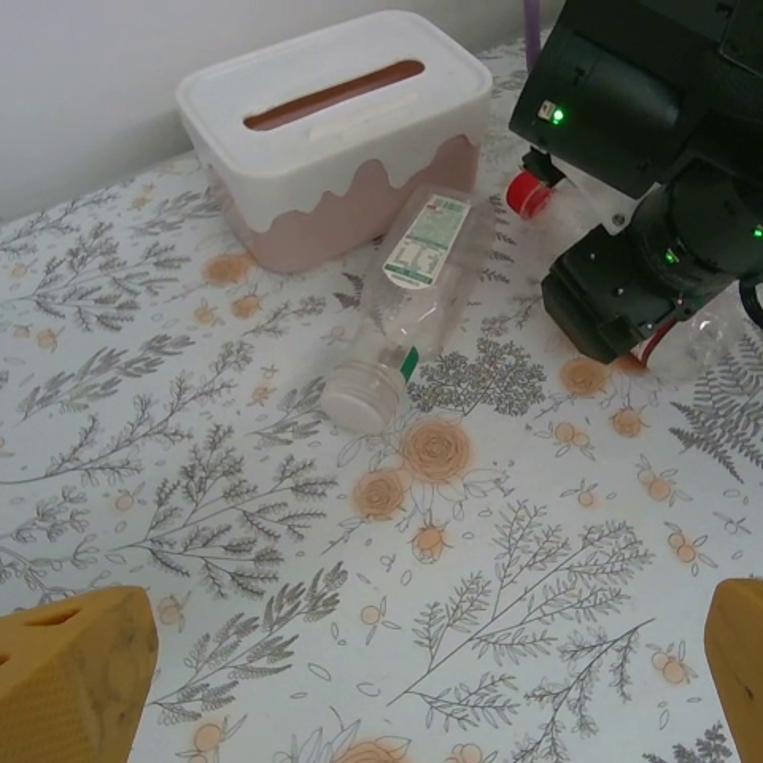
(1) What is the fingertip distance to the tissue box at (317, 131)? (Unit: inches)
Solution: Approximately 14 inches
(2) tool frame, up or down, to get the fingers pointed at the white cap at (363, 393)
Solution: Down
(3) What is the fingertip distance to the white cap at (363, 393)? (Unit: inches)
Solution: Approximately 10 inches
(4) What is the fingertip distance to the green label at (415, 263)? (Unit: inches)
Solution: Approximately 11 inches
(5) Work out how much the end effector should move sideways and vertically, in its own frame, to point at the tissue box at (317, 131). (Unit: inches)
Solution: 3 inches left, then 2 inches up
